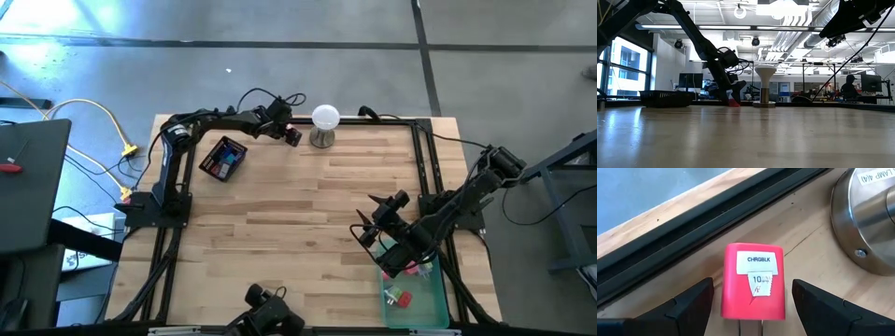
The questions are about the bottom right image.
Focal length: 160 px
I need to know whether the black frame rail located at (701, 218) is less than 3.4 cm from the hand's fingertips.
no
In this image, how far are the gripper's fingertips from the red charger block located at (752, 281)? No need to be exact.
3 cm
